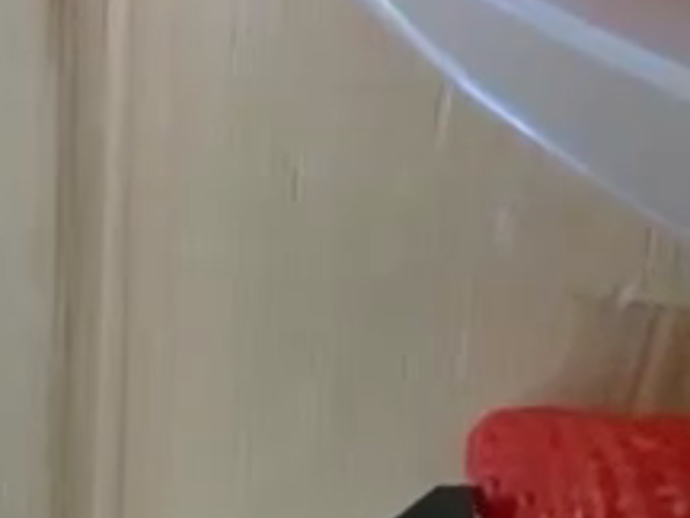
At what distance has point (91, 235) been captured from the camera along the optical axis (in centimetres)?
14.6

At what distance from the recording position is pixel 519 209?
5.03 inches

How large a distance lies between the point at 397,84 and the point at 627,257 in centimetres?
3.6

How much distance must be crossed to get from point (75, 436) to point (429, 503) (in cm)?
6.5

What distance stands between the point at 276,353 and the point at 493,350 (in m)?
0.029

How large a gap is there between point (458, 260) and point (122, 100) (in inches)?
1.93

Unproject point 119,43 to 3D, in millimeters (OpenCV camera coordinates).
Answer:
(-28, -27, 144)

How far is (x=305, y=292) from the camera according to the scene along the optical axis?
0.453ft

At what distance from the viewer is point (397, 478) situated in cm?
13.5

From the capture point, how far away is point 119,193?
0.145m

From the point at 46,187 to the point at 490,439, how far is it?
71mm

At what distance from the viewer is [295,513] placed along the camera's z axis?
139 mm

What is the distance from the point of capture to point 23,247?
14.7 cm

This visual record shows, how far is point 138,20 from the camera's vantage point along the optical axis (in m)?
0.144

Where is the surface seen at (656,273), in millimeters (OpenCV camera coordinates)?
(38, 2, 122)

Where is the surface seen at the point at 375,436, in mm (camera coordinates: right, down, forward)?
(4, 23, 136)

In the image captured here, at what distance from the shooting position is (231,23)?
0.140 metres
